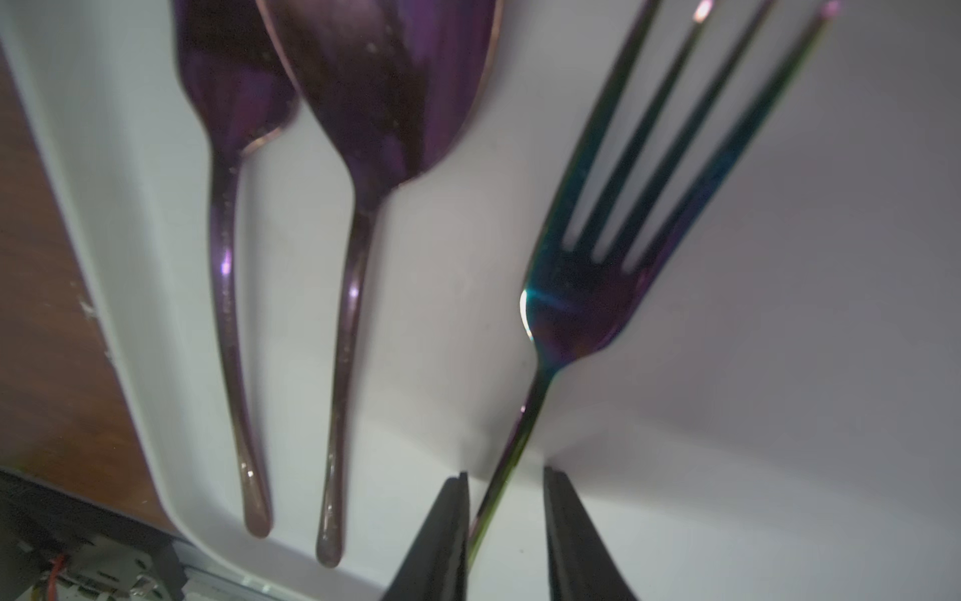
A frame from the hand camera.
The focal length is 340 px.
### To have a horizontal scan of the image reach the purple spoon at column 395, row 93 only after the purple fork at column 229, row 104, should it begin at the left or right edge?
Left.

### Would pushing the purple fork at column 229, row 104 toward the gripper mean moving it leftward in the camera's view?
No.

### Which appears later when sweeping across the photo from left to right, the iridescent fork at column 582, row 307 or the purple spoon at column 395, row 93?
The iridescent fork.

### If the robot collected items in top-down order as shown in the photo, which of the iridescent fork at column 582, row 307 or the purple fork at column 229, row 104 would be collected later?
The iridescent fork.

